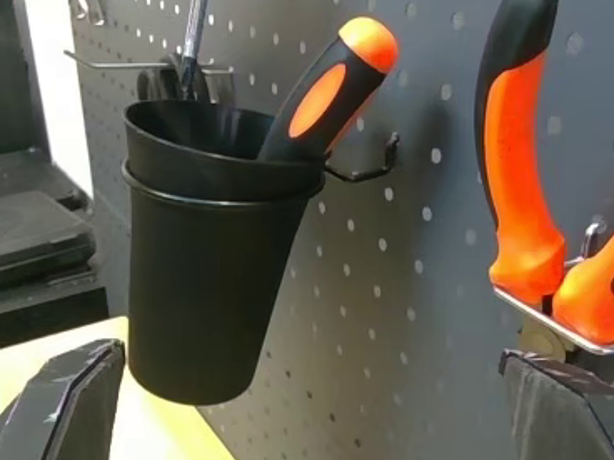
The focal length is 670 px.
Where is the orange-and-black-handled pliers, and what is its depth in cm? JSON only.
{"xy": [331, 94], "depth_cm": 23.3}
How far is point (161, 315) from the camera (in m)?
0.281
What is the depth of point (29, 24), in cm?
141.8
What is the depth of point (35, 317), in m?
0.970
